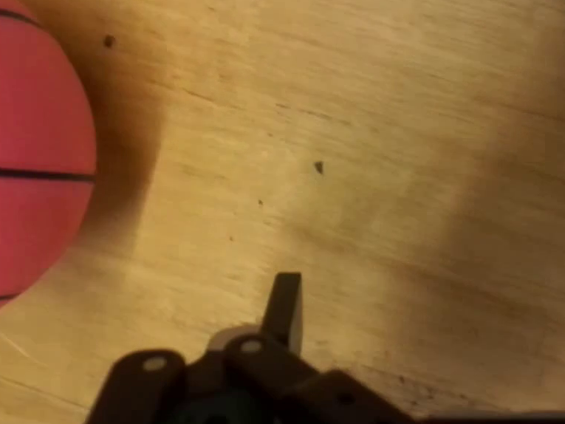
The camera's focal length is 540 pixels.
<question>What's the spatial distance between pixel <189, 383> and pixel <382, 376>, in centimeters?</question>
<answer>12.5</answer>
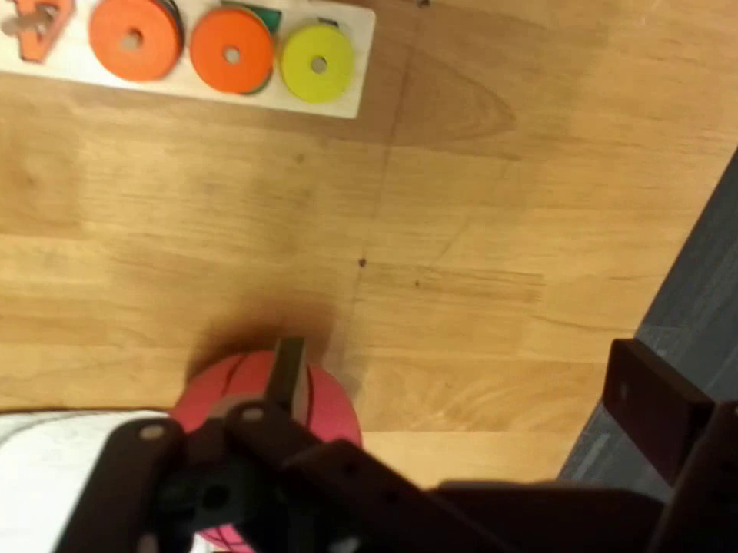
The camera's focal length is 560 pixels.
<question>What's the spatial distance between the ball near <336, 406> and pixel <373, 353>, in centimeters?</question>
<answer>7.6</answer>
